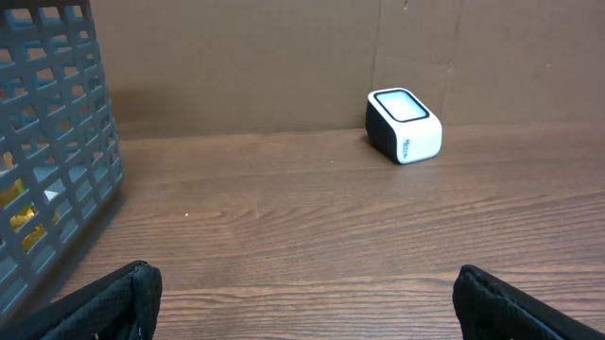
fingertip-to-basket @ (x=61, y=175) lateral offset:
left 22.3 cm
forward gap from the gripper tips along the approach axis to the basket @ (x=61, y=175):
18.0 cm
